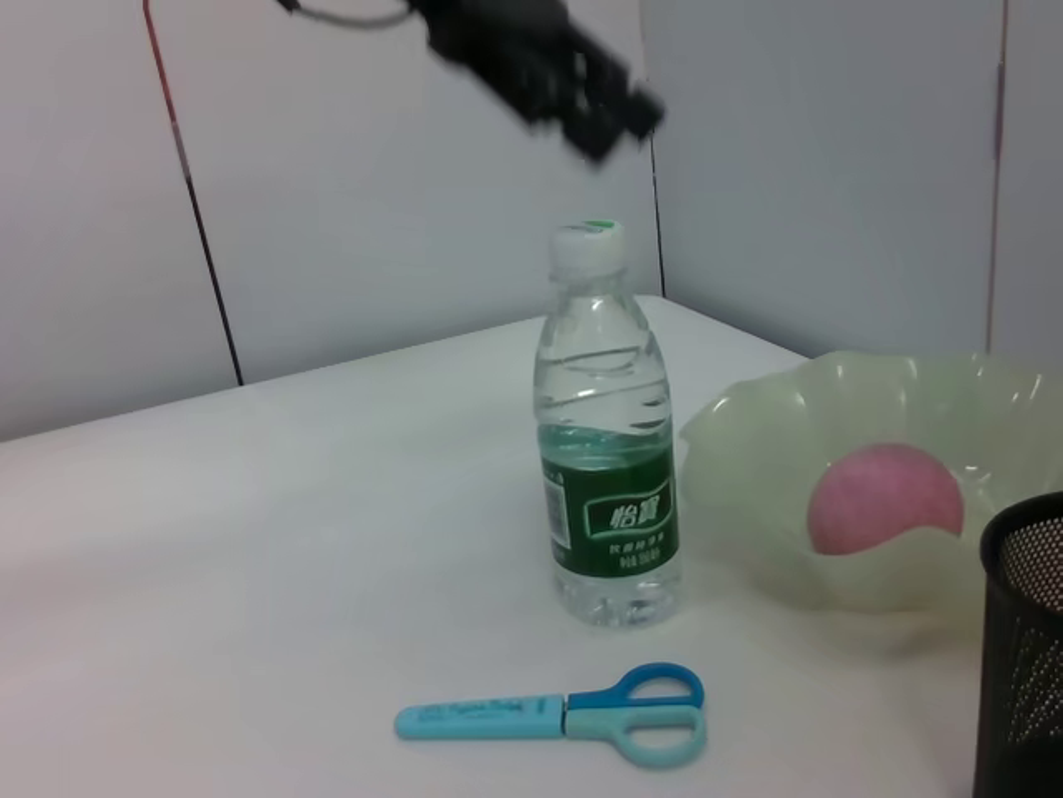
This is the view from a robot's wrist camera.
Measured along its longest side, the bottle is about one hundred eighty-two millimetres.
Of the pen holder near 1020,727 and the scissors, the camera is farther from the scissors.
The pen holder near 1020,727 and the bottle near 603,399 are one hundred ninety-three millimetres apart.
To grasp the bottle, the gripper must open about fifty-seven millimetres.
